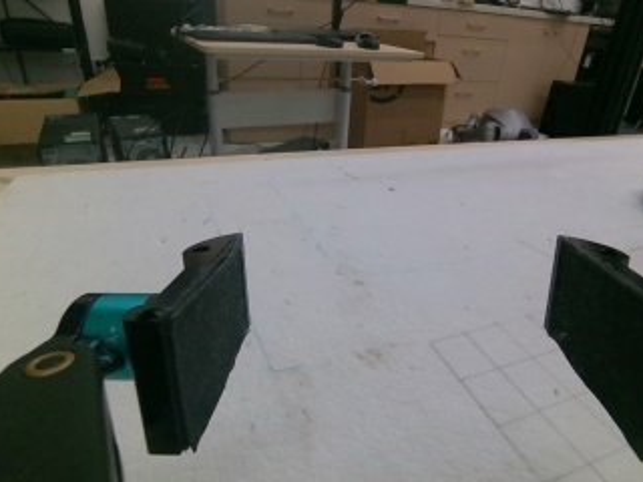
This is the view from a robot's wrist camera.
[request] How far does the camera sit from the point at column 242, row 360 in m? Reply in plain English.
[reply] Along the camera's viewing axis, the point at column 242, row 360 is 0.184m out.
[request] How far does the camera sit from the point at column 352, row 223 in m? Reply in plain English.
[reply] Along the camera's viewing axis, the point at column 352, row 223 is 0.301m out.
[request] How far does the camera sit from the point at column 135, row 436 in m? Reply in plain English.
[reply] Along the camera's viewing axis, the point at column 135, row 436 is 0.150m out.
